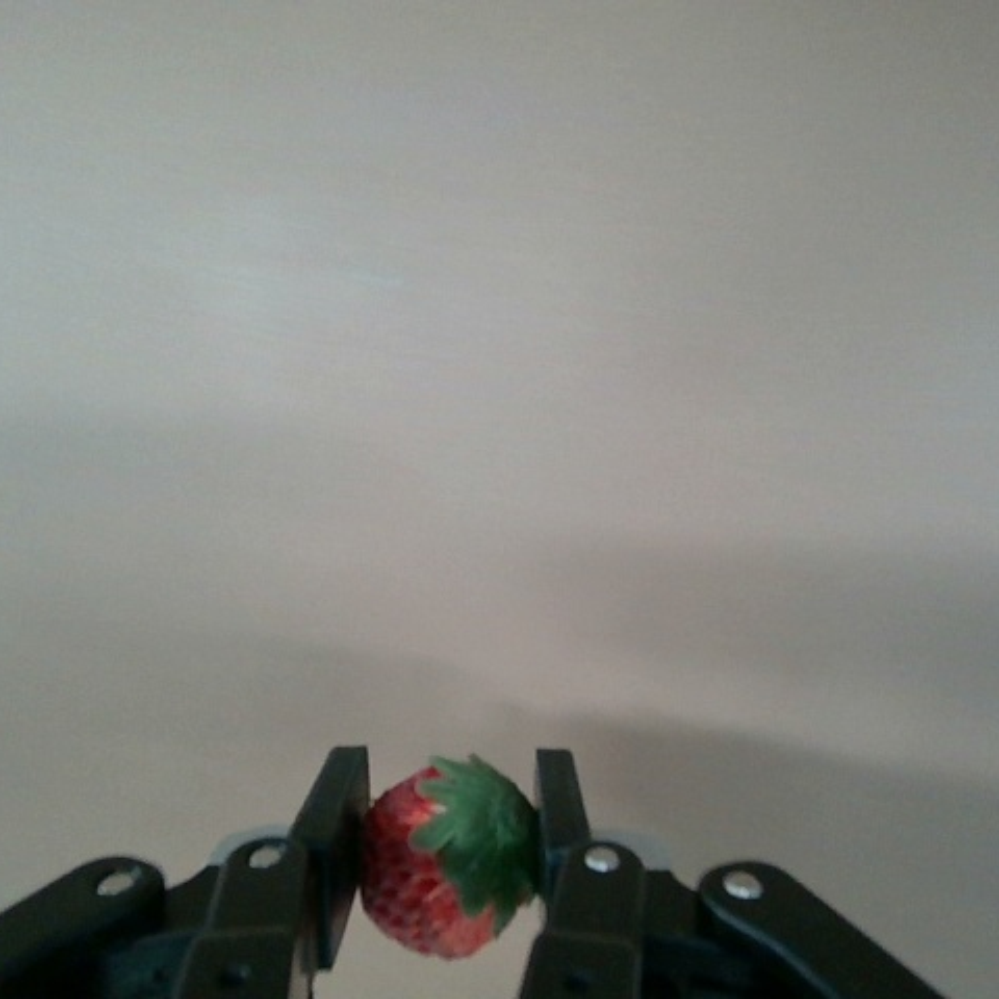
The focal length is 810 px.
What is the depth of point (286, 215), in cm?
23.0
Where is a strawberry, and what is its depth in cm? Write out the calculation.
Pixel: (450, 854)
Edge pixels: (378, 926), (517, 787)
Size in the image = √((517 − 378)² + (926 − 787)²) = 197 px
Physical size ≈ 3.3 cm
Distance from the camera = focal length × physical size ÷ size in the image = 810 × 3.3 ÷ 197 = 13.6 cm
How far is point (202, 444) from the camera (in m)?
0.242
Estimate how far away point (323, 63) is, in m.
0.224
